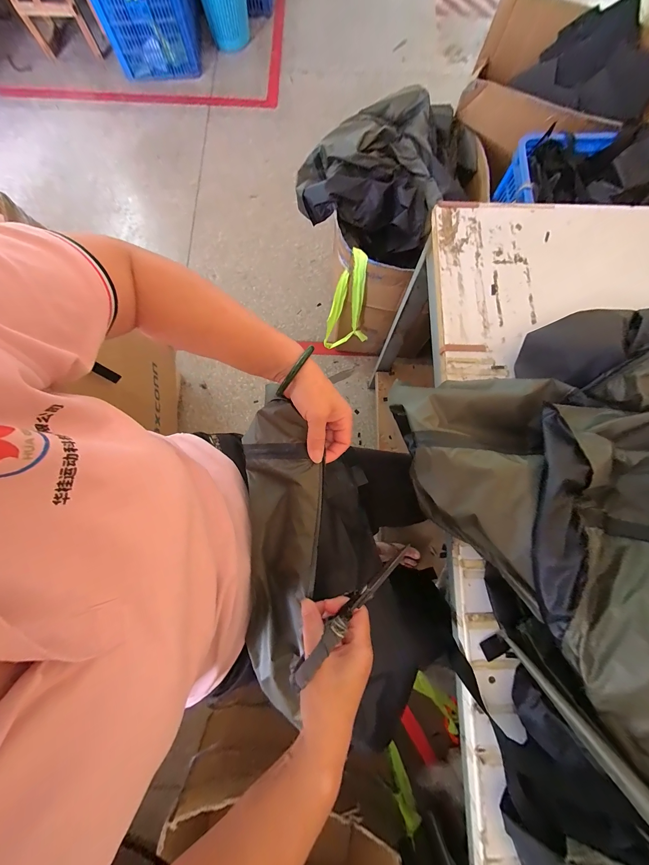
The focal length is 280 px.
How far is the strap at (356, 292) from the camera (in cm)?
91.1
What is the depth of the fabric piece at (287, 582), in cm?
36.1
